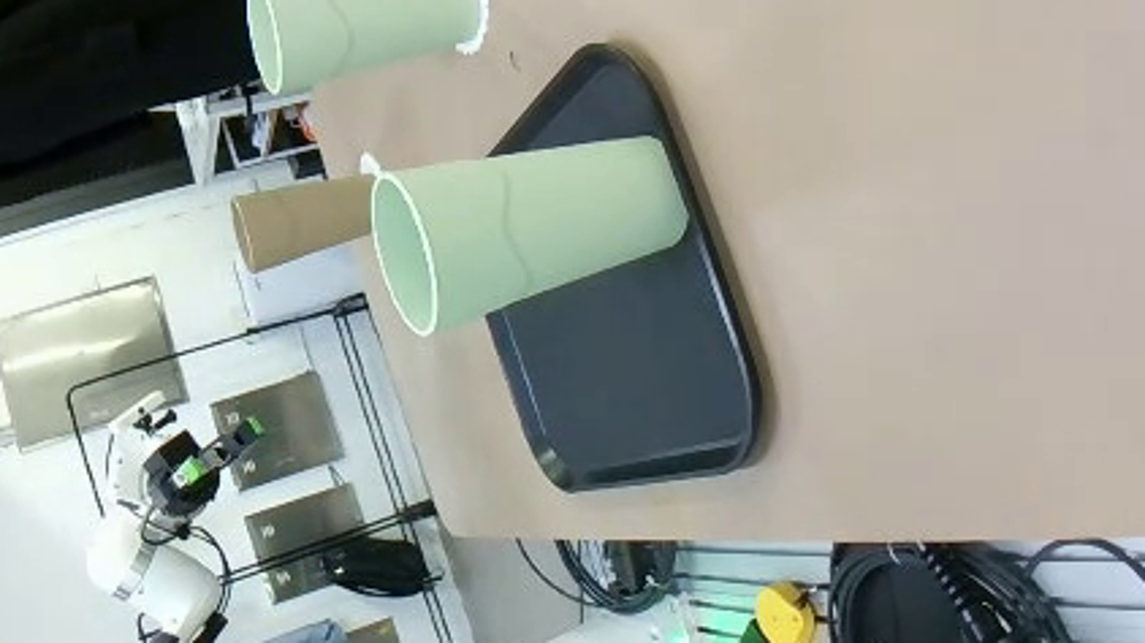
Relative to the camera, the mint cup at pixel <473, 237> sits at a depth of forty-seven centimetres.
Lengthwise, the mint cup at pixel <473, 237> comes in at around seventeen centimetres.
The physical width of the mint cup at pixel <473, 237> comes out to seven centimetres.
